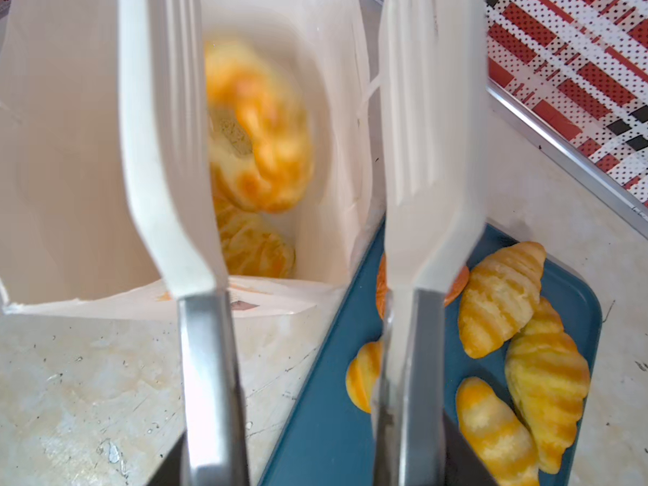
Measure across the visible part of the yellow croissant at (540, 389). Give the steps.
Physical size ≈ 7.5 cm
Endpoints: (513, 400), (588, 370)
Apparent size = √((588 − 513)² + (400 − 370)²) = 81 px
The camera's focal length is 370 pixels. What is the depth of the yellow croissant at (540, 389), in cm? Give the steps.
Depth = focal length × physical size / apparent size = 370 × 7.5 / 81 = 34.3 cm
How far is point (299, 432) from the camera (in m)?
0.34
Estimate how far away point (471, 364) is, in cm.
38.0
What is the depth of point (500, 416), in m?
0.34
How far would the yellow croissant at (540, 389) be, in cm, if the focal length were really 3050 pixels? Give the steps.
Depth = focal length × physical size / apparent size = 3050 × 7.5 / 81 = 282.4 cm
